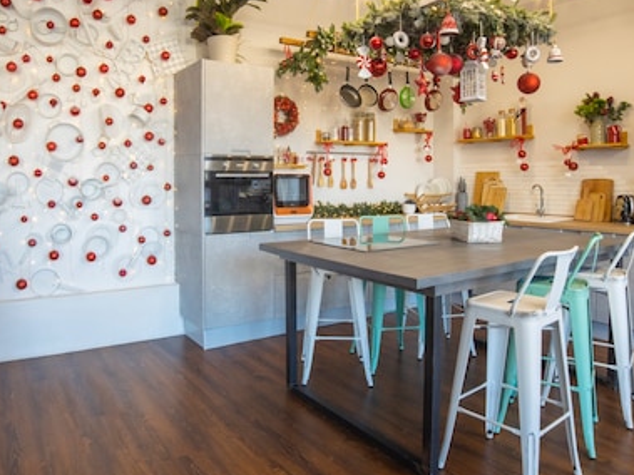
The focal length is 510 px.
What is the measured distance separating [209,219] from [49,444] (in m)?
1.78

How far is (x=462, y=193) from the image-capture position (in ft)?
18.3

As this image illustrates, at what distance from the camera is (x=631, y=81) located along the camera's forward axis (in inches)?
176

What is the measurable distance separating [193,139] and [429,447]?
8.30ft

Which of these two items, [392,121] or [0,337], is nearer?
[0,337]

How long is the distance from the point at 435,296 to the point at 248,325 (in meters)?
2.10

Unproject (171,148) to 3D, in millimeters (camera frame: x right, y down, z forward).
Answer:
(-1190, -730, 3953)

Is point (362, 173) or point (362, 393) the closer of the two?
point (362, 393)

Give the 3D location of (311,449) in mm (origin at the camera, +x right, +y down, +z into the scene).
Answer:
(-41, 980, 2487)

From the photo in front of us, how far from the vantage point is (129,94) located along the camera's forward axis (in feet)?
12.1

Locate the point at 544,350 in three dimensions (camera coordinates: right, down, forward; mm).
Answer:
(1601, 793, 4034)

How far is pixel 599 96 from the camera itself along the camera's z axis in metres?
4.63

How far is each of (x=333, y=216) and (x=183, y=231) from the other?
53.6 inches

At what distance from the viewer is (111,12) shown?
3519 mm

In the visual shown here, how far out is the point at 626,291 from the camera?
3.00 meters

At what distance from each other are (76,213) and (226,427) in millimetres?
1950

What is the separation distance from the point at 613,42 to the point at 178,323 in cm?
430

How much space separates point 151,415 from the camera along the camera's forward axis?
2703 millimetres

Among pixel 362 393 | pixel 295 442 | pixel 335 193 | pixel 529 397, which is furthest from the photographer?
pixel 335 193

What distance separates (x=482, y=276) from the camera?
2319mm

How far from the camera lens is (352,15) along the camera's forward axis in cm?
495

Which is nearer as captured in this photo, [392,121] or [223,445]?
[223,445]

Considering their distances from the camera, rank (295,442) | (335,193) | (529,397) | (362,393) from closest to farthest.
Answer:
1. (529,397)
2. (295,442)
3. (362,393)
4. (335,193)
